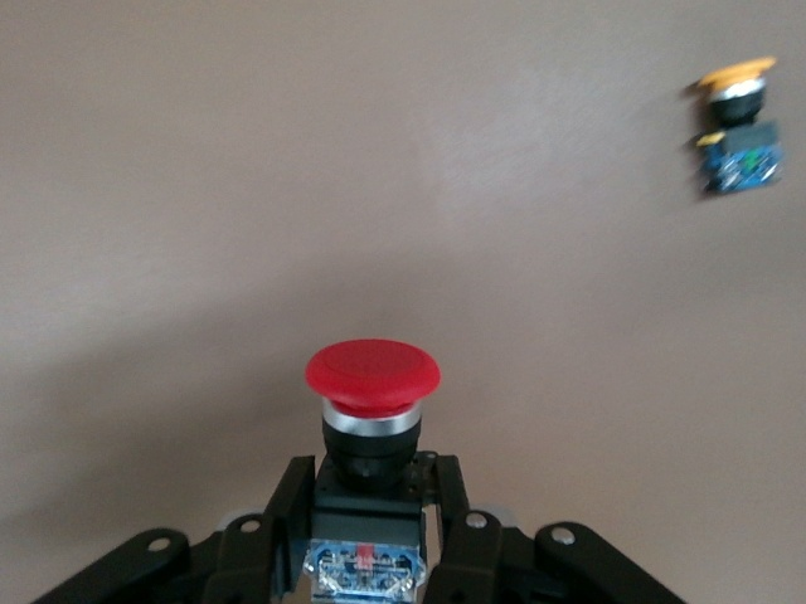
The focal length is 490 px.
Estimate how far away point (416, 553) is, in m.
0.145
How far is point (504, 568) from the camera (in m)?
0.105
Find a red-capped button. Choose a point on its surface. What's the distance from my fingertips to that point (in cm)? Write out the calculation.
Where the fingertips would meet: at (373, 481), depth ≈ 16.4 cm
Red-capped button: at (370, 378), depth ≈ 13.7 cm
Forward = object depth - fingertip depth = 13.7 - 16.4 = -2.7 cm
Right of the fingertips ≈ 0.1 cm
Down from the fingertips ≈ -3.9 cm
Straight-line distance = sqrt(forward^2 + right^2 + down^2) = sqrt((-2.7)^2 + 0.1^2 + (-3.9)^2) = 4.7 cm
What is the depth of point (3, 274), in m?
0.368
